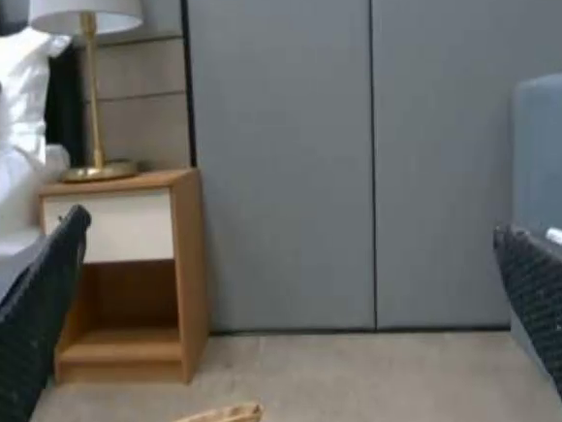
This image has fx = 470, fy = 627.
> Depth to pixel column 381, row 103, please. Measure in meters.
1.44 metres
> Of pixel column 103, row 346 and pixel column 229, row 301, which one is farther from the camera?
pixel column 229, row 301
> What is the Euclidean distance between pixel column 229, row 301 and pixel column 367, row 221? Measure in meters.
0.49 metres
